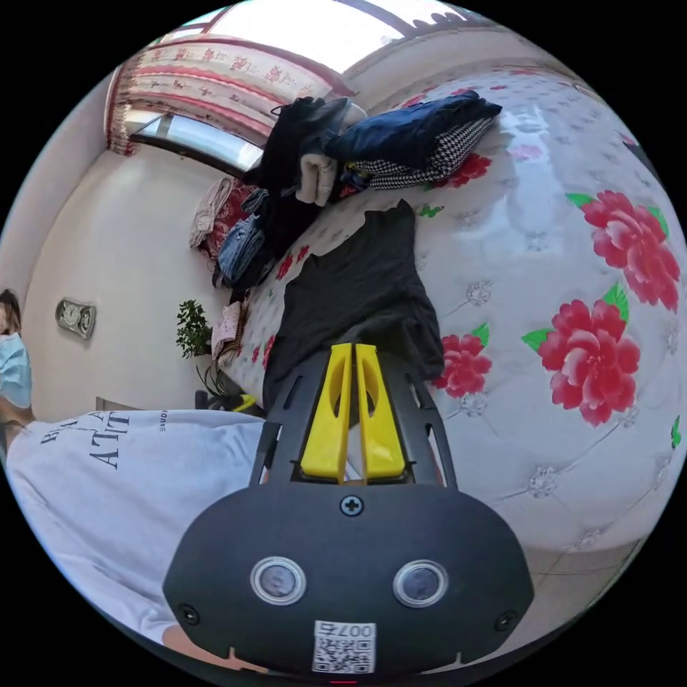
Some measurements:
- Find which of the spot at pixel <330, 204> and the spot at pixel <277, 241> lies farther from the camera.
= spot at pixel <277, 241>
- How far is the spot at pixel <290, 335> away from the spot at pixel <187, 386>, in m? Digits only.
= 1.805
- Which is the more distant of the spot at pixel <442, 259> and the spot at pixel <187, 386>?
= spot at pixel <187, 386>
- Which is closer: the spot at pixel <308, 214>, the spot at pixel <290, 335>?
= spot at pixel <290, 335>
- Tell me how far into the scene the spot at pixel <282, 213> sits, measured from the camera. [m] Digits only.
= 0.782
- how far between the spot at pixel <330, 204> and the spot at pixel <282, 213>
[m] Digits only.
= 0.227
